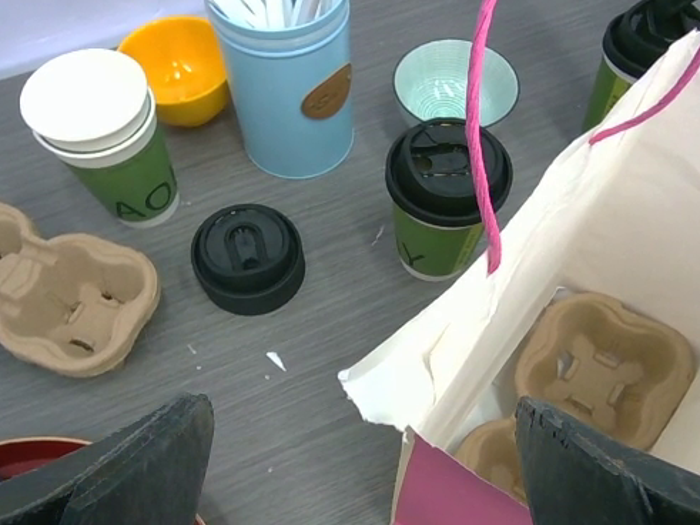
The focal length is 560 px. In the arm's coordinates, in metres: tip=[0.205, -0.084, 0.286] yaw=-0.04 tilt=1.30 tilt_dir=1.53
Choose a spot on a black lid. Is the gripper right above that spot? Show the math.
Black lid: at (248, 254)
Where the gripper would land: (367, 521)
Gap right in the image ≈ -0.093 m
Gap up in the image ≈ 0.196 m
Image right, in the arm's axes = (cos(yaw), sin(yaw)) = (cos(-0.04), sin(-0.04)) = (0.999, -0.040)
Image up, in the arm's axes = (-sin(yaw), cos(yaw)) = (0.040, 0.999)
Move = gap right · image right + gap up · image up = -0.093 · (0.999, -0.040) + 0.196 · (0.040, 0.999) = (-0.085, 0.200) m
New position = tip + move = (0.205, -0.084) + (-0.085, 0.200) = (0.120, 0.116) m
Distance to move = √((-0.085)² + 0.200²) = 0.217 m
Lined up (within 0.02 m)? 0.217 ≥ 0.02, so no
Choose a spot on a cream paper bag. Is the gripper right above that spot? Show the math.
Cream paper bag: at (692, 216)
Where the gripper would land: (367, 521)
Gap right in the image ≈ 0.173 m
Gap up in the image ≈ 0.134 m
Image right, in the arm's axes = (cos(yaw), sin(yaw)) = (cos(-0.04), sin(-0.04)) = (0.999, -0.040)
Image up, in the arm's axes = (-sin(yaw), cos(yaw)) = (0.040, 0.999)
Move = gap right · image right + gap up · image up = 0.173 · (0.999, -0.040) + 0.134 · (0.040, 0.999) = (0.178, 0.127) m
New position = tip + move = (0.205, -0.084) + (0.178, 0.127) = (0.383, 0.043) m
Distance to move = √(0.178² + 0.127²) = 0.219 m
Lined up (within 0.02 m)? 0.219 ≥ 0.02, so no
